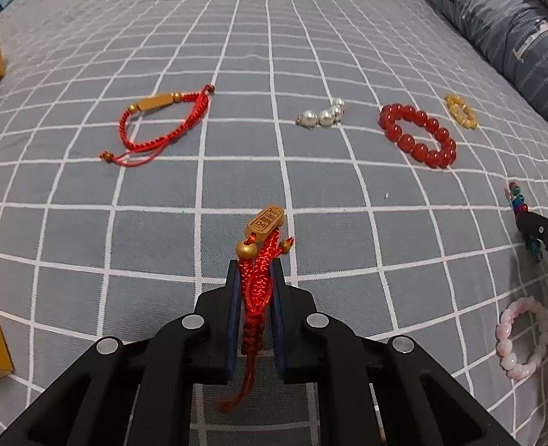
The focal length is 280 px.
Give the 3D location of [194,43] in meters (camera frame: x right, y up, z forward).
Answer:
(-0.086, 0.200, 0.253)

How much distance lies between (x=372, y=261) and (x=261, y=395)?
9.0 centimetres

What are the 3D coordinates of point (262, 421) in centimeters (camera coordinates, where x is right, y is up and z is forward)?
(-0.3, -9.0, 10.2)

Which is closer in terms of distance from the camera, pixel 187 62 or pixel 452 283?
pixel 452 283

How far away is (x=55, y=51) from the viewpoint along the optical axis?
235mm

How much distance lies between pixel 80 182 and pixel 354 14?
0.541 metres

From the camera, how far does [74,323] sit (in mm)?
108

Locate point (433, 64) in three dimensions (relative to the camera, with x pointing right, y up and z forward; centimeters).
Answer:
(25.7, 24.0, 32.9)

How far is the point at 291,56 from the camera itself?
0.254 metres

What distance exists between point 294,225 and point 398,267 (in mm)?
66

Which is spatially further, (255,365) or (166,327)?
(255,365)

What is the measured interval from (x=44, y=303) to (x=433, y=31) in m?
0.802

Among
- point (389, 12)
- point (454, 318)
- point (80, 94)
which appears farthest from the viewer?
point (389, 12)

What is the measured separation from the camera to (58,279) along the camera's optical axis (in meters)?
0.116

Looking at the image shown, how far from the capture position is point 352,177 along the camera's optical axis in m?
0.173

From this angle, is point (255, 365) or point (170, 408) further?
point (255, 365)

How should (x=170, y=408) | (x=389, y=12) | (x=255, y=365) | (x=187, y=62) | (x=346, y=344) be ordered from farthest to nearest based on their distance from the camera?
(x=389, y=12), (x=187, y=62), (x=255, y=365), (x=346, y=344), (x=170, y=408)

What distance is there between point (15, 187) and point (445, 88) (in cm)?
46.7

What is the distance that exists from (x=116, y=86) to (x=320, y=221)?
0.687ft

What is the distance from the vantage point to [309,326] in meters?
0.075

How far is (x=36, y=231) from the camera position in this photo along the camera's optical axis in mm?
124

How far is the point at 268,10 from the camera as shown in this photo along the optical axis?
13.64 inches

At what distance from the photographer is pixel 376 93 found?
238 mm
